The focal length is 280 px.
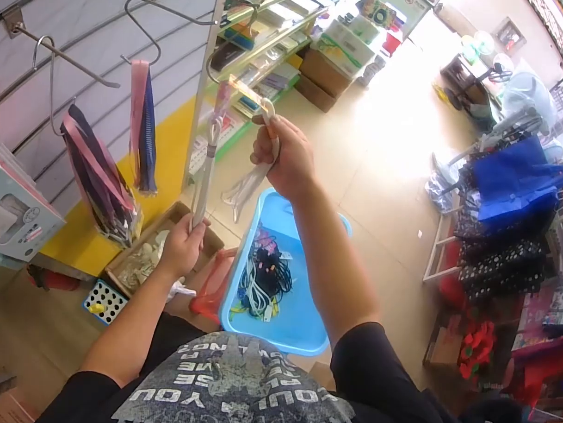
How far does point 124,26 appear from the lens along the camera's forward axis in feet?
1.045

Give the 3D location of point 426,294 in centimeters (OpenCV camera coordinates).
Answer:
(124.2, 67.0, 208.0)

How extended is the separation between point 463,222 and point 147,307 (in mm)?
1952

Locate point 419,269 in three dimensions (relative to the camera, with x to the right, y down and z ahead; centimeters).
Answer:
(116.8, 47.4, 213.1)

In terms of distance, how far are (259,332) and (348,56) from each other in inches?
67.28

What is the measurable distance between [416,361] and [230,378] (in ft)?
7.110

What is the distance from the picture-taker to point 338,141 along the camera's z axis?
1999 mm

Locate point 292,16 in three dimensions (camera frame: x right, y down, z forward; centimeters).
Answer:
(10.5, -93.7, 115.0)

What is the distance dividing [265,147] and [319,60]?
168.7cm

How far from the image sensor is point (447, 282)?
1.845m

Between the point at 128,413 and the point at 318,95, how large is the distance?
216.3cm

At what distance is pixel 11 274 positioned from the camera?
3.618ft

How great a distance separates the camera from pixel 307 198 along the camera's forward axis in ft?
1.270

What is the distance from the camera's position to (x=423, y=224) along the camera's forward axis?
7.511 feet

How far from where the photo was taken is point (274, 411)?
0.781 feet

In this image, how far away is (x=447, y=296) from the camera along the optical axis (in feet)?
6.136

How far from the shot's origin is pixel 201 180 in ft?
4.973
